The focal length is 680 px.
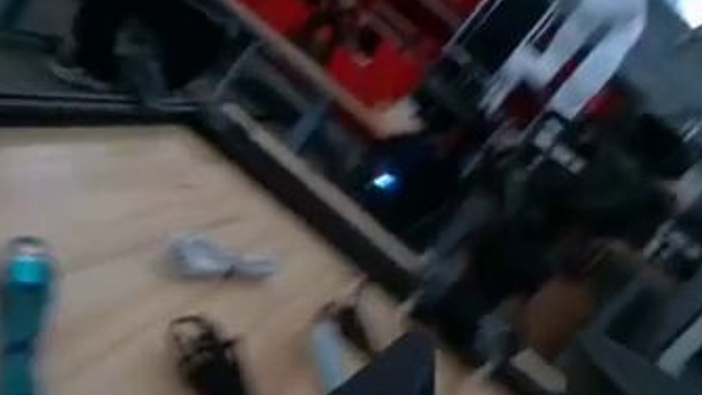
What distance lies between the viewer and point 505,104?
7.810 ft

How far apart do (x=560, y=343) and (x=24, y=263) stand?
6.975 feet

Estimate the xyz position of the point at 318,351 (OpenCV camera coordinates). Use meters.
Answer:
(-0.023, 0.116, 0.509)

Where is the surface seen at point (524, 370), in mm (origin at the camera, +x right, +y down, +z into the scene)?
(193, 193, 729)

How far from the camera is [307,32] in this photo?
2311 mm

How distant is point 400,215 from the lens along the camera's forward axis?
11.896 ft

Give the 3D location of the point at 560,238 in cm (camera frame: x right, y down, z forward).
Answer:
(21.3, 4.1, 67.2)

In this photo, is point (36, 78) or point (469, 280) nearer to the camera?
point (469, 280)

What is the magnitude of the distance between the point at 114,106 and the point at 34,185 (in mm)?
182

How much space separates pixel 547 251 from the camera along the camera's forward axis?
2.232 feet

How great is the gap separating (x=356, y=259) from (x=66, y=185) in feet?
1.065

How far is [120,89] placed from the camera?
714 mm

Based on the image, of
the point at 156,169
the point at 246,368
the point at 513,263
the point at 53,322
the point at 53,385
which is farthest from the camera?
the point at 513,263

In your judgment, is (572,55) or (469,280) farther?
(572,55)

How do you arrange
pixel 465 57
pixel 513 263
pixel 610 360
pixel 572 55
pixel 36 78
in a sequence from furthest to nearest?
pixel 465 57 > pixel 36 78 > pixel 572 55 > pixel 513 263 > pixel 610 360

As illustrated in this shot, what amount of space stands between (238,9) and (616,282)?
158.0cm

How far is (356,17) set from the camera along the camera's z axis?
2278 mm

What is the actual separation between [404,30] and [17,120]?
390.4cm

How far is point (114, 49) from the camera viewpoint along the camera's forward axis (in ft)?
10.167

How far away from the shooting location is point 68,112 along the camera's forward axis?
0.584 m

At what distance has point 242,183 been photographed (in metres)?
0.737

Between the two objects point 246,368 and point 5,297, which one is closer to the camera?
point 5,297

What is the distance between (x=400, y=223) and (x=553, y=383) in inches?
113.12
